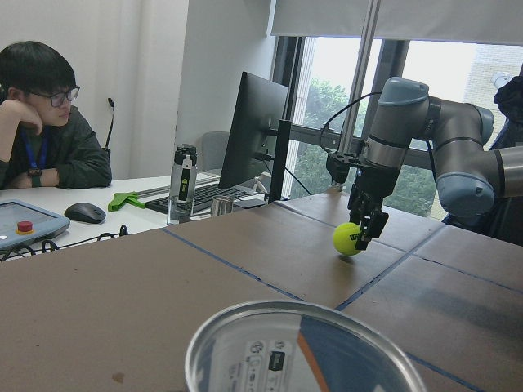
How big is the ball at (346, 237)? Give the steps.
Real size ≈ 6.7 cm
Edge pixels: (346, 222), (346, 255)
Apparent size = 255 - 222 = 33 px
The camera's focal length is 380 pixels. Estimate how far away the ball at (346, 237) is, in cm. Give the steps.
Depth = focal length · real size / apparent size = 380 · 6.7 / 33 = 77.2 cm
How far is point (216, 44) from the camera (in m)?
2.408
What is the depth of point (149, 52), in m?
2.380
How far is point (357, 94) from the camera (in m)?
1.288
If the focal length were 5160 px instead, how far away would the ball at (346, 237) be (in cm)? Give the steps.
Depth = focal length · real size / apparent size = 5160 · 6.7 / 33 = 1047.6 cm
